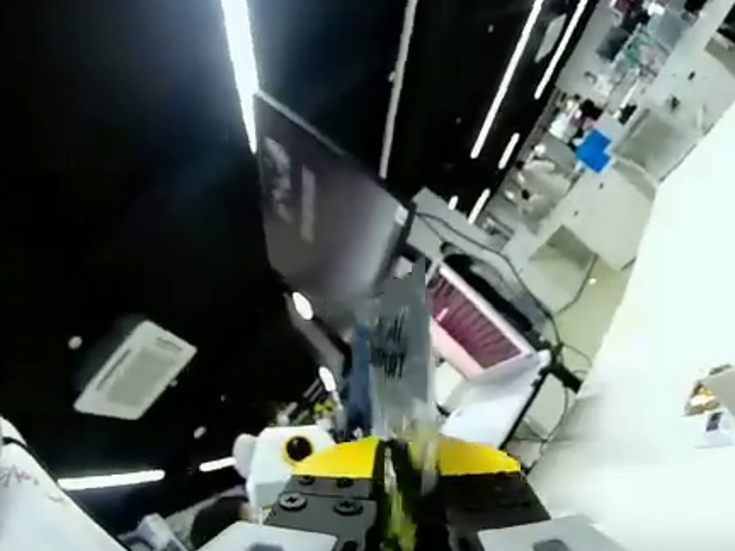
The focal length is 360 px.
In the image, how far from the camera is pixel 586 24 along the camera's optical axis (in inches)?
143.87

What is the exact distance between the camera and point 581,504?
34.3 cm

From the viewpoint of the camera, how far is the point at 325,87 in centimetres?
259.0

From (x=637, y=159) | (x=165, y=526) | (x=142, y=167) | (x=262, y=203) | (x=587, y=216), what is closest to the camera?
(x=262, y=203)

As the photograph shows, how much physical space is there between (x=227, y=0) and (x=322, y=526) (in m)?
1.83

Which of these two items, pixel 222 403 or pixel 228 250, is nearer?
pixel 228 250

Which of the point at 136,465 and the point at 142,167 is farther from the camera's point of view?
the point at 136,465

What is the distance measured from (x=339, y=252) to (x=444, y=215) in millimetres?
4475

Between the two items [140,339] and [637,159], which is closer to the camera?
[637,159]

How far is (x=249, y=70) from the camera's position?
1.58 m

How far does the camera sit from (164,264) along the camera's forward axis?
8.260ft

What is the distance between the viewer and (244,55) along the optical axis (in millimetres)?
1492

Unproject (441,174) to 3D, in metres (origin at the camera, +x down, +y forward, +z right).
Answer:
(-1.526, 5.182, 1.088)

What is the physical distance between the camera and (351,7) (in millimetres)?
2130

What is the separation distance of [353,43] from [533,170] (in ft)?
8.92

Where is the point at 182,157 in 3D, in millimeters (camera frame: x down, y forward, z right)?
(-771, 2067, -1231)

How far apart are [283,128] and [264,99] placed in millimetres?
64

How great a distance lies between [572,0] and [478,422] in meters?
6.00

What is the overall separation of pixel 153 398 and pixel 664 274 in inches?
138.48

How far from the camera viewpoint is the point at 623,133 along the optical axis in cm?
148.9

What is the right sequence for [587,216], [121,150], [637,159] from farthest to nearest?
[587,216], [121,150], [637,159]

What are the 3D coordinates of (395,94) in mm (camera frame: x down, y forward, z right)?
(-1699, 3073, 229)

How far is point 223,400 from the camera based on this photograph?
14.583ft
